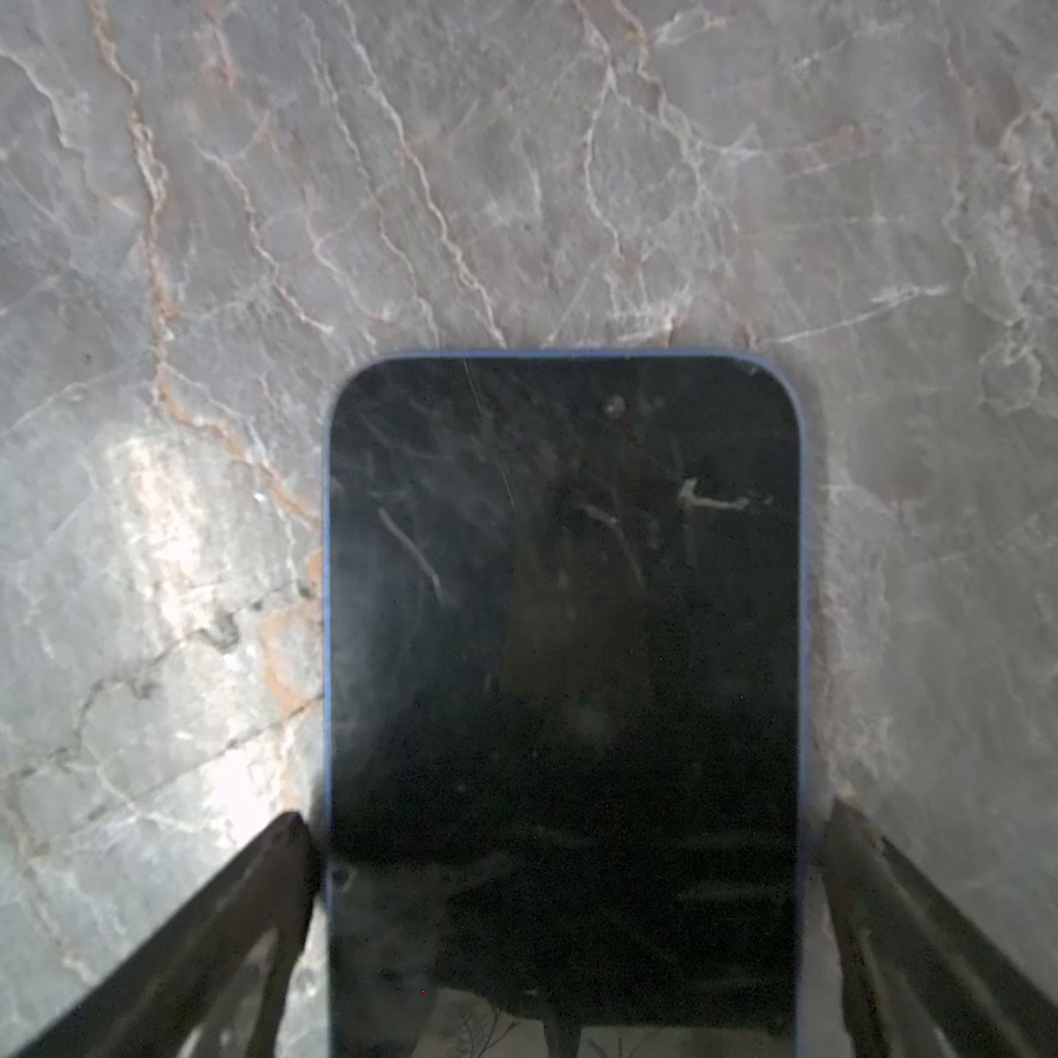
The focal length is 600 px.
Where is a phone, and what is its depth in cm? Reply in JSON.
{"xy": [560, 821], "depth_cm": 9.2}
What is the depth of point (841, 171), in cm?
9.8
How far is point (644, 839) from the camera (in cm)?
9.3
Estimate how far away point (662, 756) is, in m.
0.093
